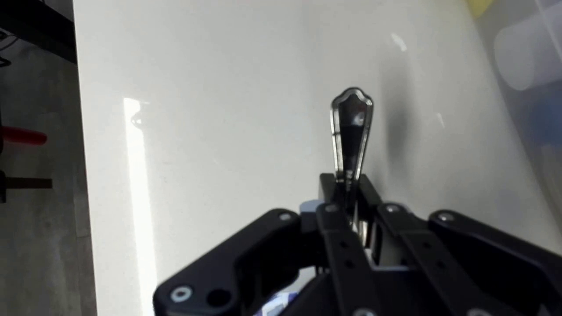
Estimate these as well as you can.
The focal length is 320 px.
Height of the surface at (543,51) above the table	50 mm
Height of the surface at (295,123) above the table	0 mm
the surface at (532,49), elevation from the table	43 mm
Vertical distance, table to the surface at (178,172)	0 mm
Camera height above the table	215 mm
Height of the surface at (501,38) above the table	22 mm
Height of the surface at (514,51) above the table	29 mm
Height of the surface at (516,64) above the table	26 mm
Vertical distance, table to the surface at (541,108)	31 mm
